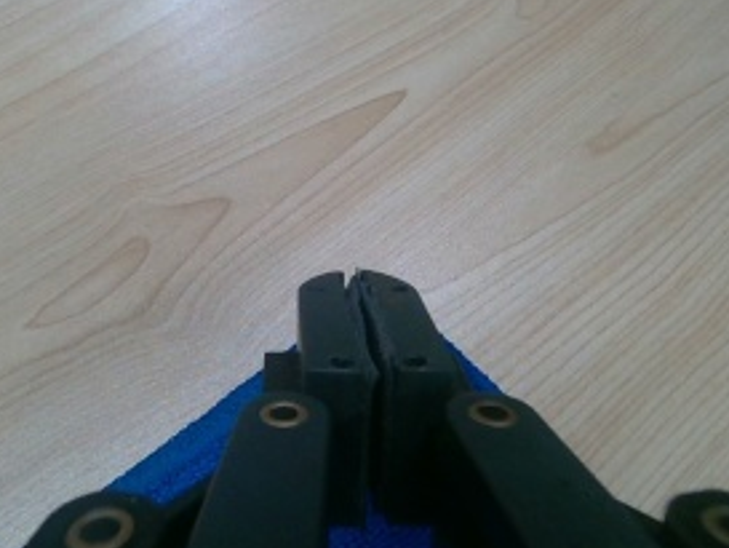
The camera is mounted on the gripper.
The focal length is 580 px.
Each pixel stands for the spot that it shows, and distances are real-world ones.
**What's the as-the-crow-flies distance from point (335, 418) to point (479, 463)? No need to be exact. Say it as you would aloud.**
Two centimetres

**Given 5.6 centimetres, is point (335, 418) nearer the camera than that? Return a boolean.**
False

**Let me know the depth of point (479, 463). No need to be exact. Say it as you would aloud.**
Six centimetres

